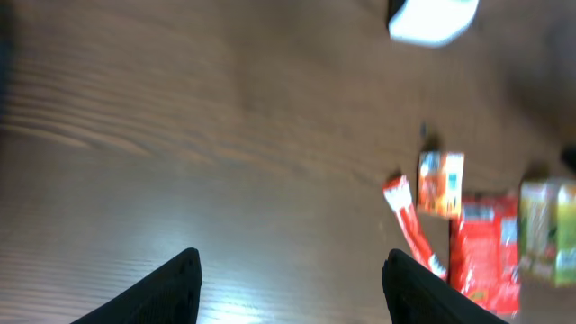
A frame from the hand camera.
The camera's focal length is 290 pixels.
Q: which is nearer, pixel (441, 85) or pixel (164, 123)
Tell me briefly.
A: The nearer to the camera, of pixel (441, 85) and pixel (164, 123), is pixel (164, 123).
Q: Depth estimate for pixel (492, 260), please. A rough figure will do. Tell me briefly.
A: Along the camera's viewing axis, pixel (492, 260) is 38 cm out.
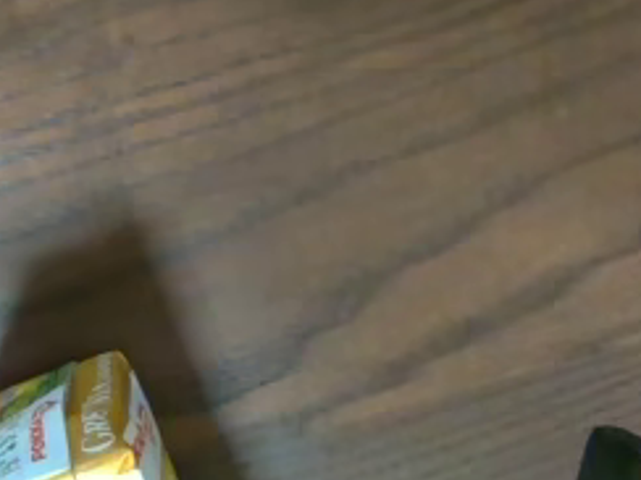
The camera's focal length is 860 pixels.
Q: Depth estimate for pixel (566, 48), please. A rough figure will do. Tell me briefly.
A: Along the camera's viewing axis, pixel (566, 48) is 21 cm out.
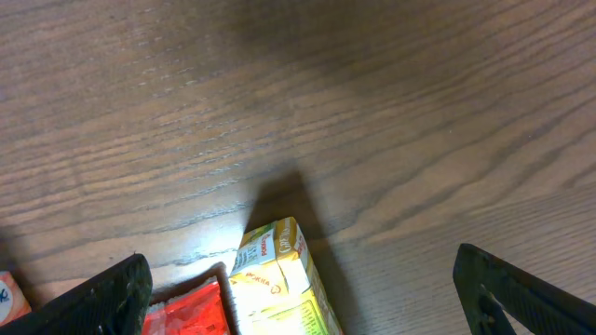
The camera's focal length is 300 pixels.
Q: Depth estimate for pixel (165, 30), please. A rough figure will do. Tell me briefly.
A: Along the camera's viewing axis, pixel (165, 30) is 18 cm out.
